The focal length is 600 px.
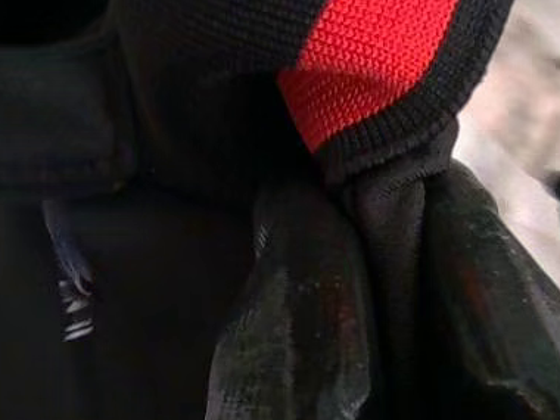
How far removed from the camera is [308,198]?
0.075 meters

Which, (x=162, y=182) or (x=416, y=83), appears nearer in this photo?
(x=416, y=83)

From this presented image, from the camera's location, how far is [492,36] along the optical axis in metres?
0.070

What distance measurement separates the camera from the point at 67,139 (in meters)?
0.112

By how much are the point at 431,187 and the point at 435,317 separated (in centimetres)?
1.8

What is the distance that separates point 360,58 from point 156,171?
5.1 centimetres

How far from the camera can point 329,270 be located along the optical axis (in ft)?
0.210

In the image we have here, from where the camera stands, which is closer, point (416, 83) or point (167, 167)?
point (416, 83)

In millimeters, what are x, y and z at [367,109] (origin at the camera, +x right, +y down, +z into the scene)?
(10, -12, 69)

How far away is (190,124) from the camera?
8.3cm

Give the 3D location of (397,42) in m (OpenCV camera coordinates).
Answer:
(0.013, -0.019, 0.064)

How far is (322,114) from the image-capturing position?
0.071 m

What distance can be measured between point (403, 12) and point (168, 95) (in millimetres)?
32

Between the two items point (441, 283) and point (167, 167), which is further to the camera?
point (167, 167)

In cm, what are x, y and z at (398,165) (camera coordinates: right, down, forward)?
(1.5, -0.6, 7.2)

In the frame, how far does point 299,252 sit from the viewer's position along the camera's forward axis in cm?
6.6

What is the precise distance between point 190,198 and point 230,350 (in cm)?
4.8

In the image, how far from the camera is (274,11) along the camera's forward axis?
0.200 ft

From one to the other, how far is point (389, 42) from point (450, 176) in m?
0.022

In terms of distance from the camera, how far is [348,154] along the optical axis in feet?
0.237

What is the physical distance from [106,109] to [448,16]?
67 millimetres
